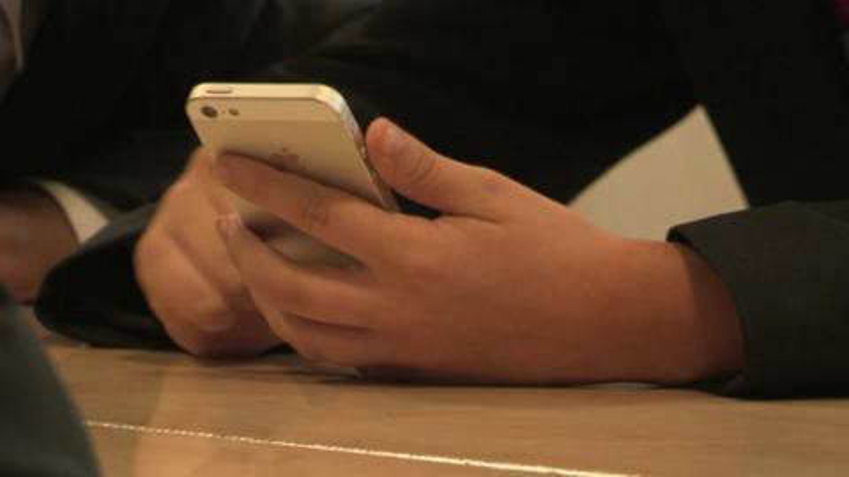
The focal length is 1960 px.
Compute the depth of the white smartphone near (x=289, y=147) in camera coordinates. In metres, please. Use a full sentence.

The camera is separated from the white smartphone near (x=289, y=147) by 0.753 metres.

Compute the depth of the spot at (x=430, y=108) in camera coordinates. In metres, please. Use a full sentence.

The depth of the spot at (x=430, y=108) is 0.977 metres.

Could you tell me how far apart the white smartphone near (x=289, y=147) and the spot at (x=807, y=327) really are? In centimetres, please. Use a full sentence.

From the white smartphone near (x=289, y=147) to the spot at (x=807, y=327) it is 20.7 centimetres.

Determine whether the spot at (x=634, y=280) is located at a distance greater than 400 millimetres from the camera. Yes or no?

yes

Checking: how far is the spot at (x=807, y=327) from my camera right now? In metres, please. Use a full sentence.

Looking through the camera, the spot at (x=807, y=327) is about 0.711 metres away.

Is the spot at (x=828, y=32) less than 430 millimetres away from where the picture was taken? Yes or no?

no

